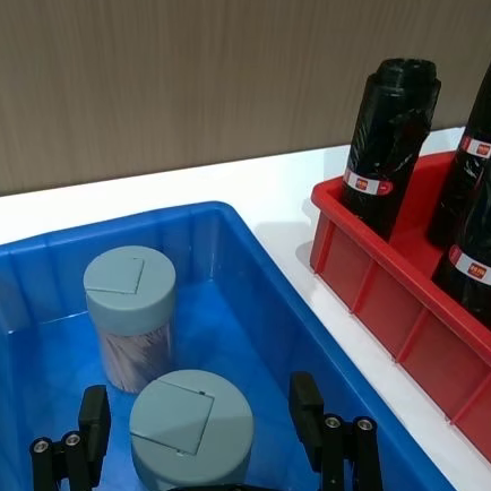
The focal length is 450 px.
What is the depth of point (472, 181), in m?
0.337
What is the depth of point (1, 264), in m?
0.270
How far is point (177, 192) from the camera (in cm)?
45.8
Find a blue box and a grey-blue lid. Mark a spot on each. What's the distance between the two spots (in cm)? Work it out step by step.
Blue box: pixel (28, 361), depth: about 28.7 cm
Grey-blue lid: pixel (129, 282), depth: about 23.0 cm
Gap in the image plane: about 9.1 cm
Depth gap = 28.7 - 23.0 = 5.7 cm
Straight-line distance = sqrt(gap in the image plane^2 + depth gap^2) = sqrt(9.1^2 + 5.7^2) = 10.7 cm
